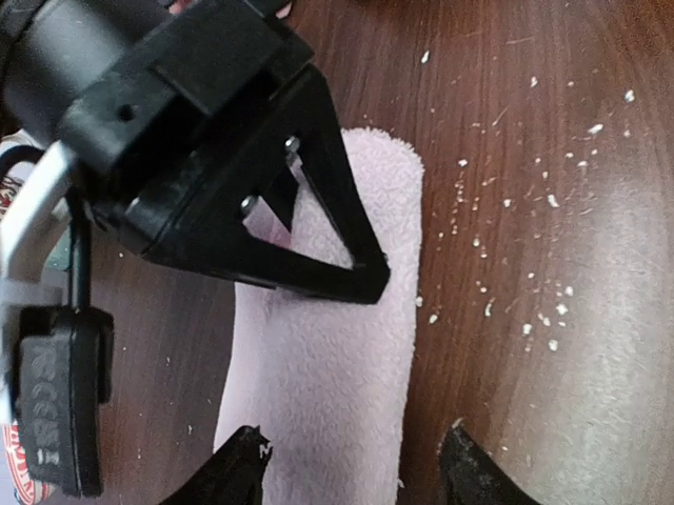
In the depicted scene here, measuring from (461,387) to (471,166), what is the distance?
0.100m

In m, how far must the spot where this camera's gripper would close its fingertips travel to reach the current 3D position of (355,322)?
0.044

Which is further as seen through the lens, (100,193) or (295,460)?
(295,460)

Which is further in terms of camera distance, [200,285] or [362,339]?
[200,285]

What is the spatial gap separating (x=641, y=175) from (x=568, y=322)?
0.257 feet

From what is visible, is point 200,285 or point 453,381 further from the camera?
point 200,285

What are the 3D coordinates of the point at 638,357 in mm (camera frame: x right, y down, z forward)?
(119, 38, 107)

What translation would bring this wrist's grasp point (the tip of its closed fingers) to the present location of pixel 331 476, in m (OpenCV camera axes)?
(-0.006, 0.020, 0.014)

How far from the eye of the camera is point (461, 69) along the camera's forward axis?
0.553ft

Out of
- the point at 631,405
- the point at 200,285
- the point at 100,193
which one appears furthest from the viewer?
the point at 200,285

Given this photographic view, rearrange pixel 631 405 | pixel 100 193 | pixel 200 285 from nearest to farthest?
pixel 100 193 → pixel 631 405 → pixel 200 285

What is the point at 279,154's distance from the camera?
87 mm

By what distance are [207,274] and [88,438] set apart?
53 mm

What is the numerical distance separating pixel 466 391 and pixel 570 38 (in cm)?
19.7

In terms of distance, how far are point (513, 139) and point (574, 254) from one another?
0.061 meters

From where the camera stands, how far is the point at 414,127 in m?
0.172

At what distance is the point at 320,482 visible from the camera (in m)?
0.106

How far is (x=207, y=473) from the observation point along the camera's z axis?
6.6cm

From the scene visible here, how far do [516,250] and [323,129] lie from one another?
3.76 inches

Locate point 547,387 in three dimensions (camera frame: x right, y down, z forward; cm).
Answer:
(8.1, 5.0, 12.1)

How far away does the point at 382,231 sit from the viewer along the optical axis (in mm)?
130

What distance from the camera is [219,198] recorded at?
0.074m

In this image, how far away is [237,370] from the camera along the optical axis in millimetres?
163

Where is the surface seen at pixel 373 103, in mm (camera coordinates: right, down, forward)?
(15, -90, 186)

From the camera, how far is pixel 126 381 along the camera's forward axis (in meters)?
0.224

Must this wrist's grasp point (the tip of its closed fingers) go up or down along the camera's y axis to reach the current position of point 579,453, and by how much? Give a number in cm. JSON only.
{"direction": "down", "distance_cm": 2.4}

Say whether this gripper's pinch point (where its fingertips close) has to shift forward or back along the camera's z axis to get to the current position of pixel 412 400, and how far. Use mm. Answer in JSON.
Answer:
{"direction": "forward", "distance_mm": 50}
